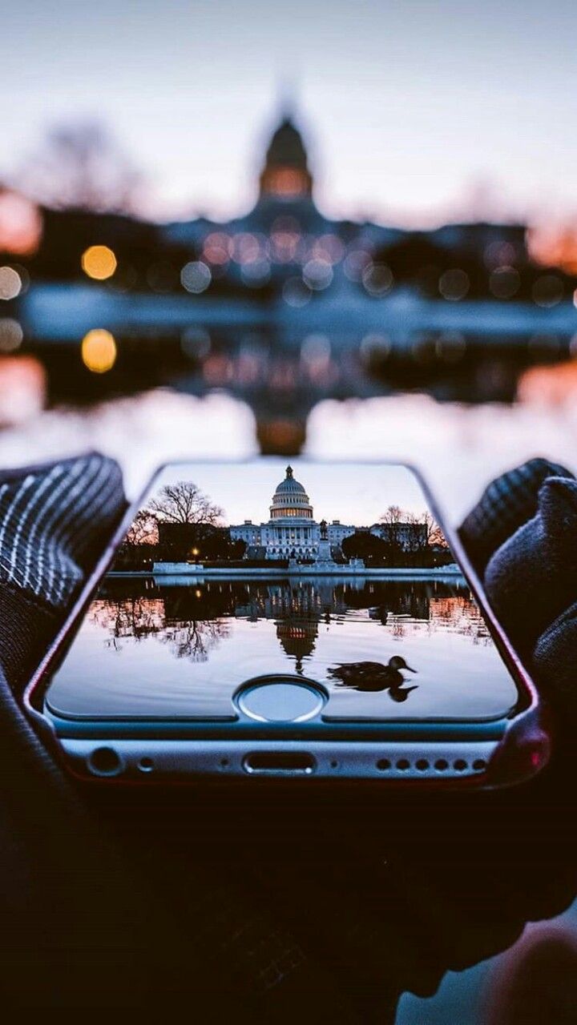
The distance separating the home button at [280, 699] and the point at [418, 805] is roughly 1 in.
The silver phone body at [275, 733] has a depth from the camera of 6 in.
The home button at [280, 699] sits 6 in from the camera.
